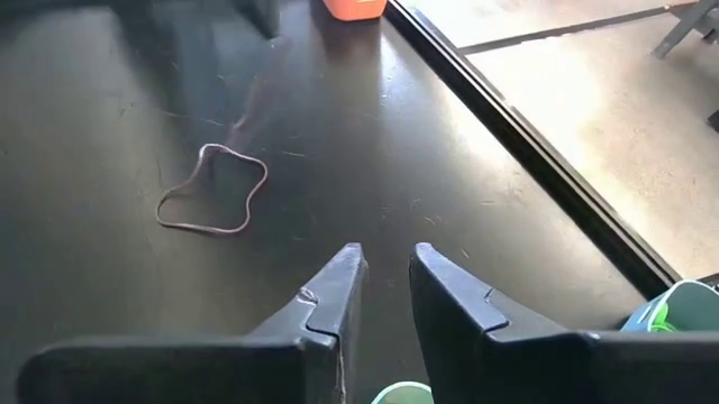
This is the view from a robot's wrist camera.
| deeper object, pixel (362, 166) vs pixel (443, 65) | pixel (443, 65) |
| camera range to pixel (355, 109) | 47 cm |
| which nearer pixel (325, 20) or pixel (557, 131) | pixel (325, 20) |
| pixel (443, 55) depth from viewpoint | 54 cm |
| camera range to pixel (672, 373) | 4 cm |
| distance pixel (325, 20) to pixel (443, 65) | 20 cm |
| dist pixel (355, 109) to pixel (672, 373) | 46 cm |
